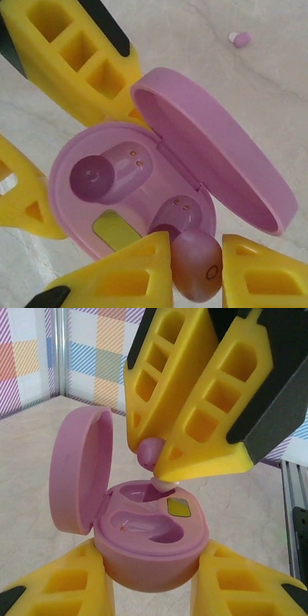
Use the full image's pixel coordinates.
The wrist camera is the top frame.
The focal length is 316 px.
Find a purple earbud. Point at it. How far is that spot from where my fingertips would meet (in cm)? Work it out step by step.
Where the fingertips would meet: pixel (196, 252), depth ~ 9.3 cm
Purple earbud: pixel (197, 265), depth ~ 8.1 cm
Ahead = object depth - fingertip depth = 8.1 - 9.3 = -1.2 cm
Right of the fingertips ~ 0.0 cm
Down from the fingertips ~ -0.1 cm
Straight-line distance = sqrt(ahead**2 + right**2 + down**2) = sqrt((-1.2)**2 + 0.0**2 + (-0.1)**2) = 1.2 cm
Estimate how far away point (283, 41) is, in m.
0.412
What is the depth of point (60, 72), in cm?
9.4
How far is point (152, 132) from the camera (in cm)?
10.2
